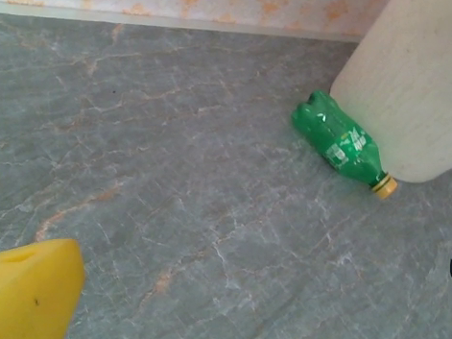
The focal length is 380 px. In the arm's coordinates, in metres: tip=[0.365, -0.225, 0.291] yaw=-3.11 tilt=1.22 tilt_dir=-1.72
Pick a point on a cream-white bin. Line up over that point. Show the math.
Cream-white bin: at (418, 83)
Where the gripper would land: below the image
Error right in the image ≈ 0.254 m
Error up in the image ≈ 0.285 m
Image right, in the arm's axes = (cos(yaw), sin(yaw)) = (cos(-3.11), sin(-3.11)) = (-1.000, -0.032)
Image up, in the arm's axes = (-sin(yaw), cos(yaw)) = (0.032, -1.000)
Move = error right * image right + error up * image up = 0.254 * (-1.000, -0.032) + 0.285 * (0.032, -1.000) = (-0.245, -0.293) m
Target = tip + move = (0.365, -0.225) + (-0.245, -0.293) = (0.120, -0.518) m
Distance to move = sqrt((-0.245)^2 + (-0.293)^2) = 0.382 m
Lined up to begin with (within 0.02 m)? 0.382 >= 0.02, so no
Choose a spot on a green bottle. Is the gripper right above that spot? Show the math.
Green bottle: at (337, 137)
Where the gripper would land: below the image
Error right in the image ≈ 0.202 m
Error up in the image ≈ 0.259 m
Image right, in the arm's axes = (cos(yaw), sin(yaw)) = (cos(-3.11), sin(-3.11)) = (-1.000, -0.032)
Image up, in the arm's axes = (-sin(yaw), cos(yaw)) = (0.032, -1.000)
Move = error right * image right + error up * image up = 0.202 * (-1.000, -0.032) + 0.259 * (0.032, -1.000) = (-0.194, -0.265) m
Target = tip + move = (0.365, -0.225) + (-0.194, -0.265) = (0.171, -0.490) m
Distance to move = sqrt((-0.194)^2 + (-0.265)^2) = 0.328 m
Lined up (within 0.02 m)? 0.328 >= 0.02, so no
